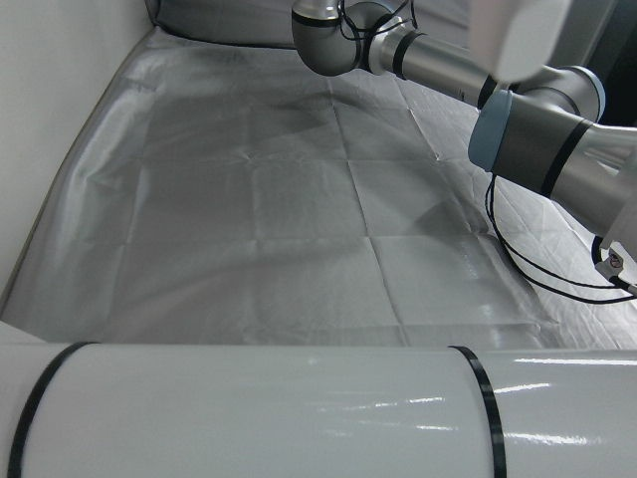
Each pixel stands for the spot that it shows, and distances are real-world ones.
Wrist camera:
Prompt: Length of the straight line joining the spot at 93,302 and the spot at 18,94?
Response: 27.9cm

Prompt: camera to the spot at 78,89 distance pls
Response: 74.7cm

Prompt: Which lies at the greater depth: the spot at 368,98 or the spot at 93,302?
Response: the spot at 368,98

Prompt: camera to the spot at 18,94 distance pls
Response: 57.5cm

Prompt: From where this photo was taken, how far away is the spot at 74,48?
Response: 72.4cm

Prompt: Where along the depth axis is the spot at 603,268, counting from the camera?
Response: 63.1cm

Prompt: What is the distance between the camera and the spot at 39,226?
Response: 63.0cm

